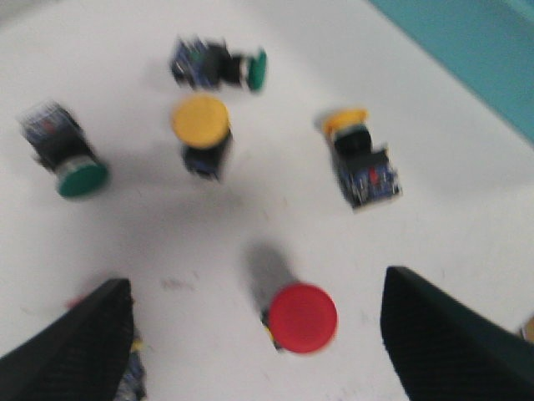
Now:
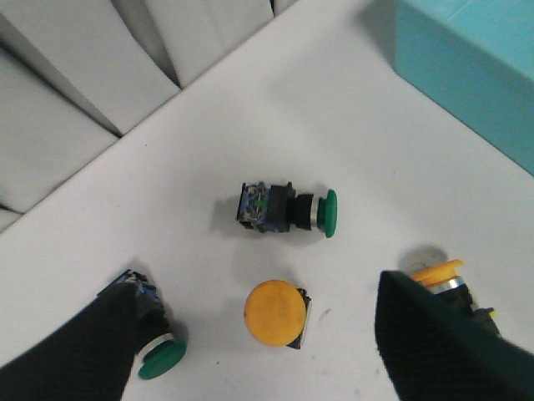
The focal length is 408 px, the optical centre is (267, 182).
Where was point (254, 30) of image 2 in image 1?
out of view
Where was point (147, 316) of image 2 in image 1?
[68, 142]
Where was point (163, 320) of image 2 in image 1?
[87, 148]
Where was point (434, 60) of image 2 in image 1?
out of view
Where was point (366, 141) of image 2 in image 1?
[298, 21]
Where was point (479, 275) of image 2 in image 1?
[379, 134]
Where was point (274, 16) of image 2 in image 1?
out of view
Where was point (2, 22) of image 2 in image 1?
out of view
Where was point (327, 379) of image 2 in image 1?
[241, 210]
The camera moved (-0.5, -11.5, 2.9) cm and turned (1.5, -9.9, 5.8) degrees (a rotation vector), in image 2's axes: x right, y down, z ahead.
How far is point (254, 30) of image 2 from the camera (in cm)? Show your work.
Same point in image 1: out of view, so can't triangulate
Depth ≈ 42.4 cm
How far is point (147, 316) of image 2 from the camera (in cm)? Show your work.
Same point in image 1: (68, 142)
Lens distortion: small
With the camera's turn undone = (68, 142) rotated by (-1.5, 9.9, -5.8) degrees = (147, 171)
Shift in y = 171 - 316 = -145 px
Pixels from centre = 171 - 182 = -11 px
Depth = (focal length * move down - pixels from centre * move ahead) / shift = (408 * (-11.5) - (-11) * 2.9) / (-145) = (-4692 - (-31.9)) / (-145) = -4660.1 / (-145) = 32.1 cm
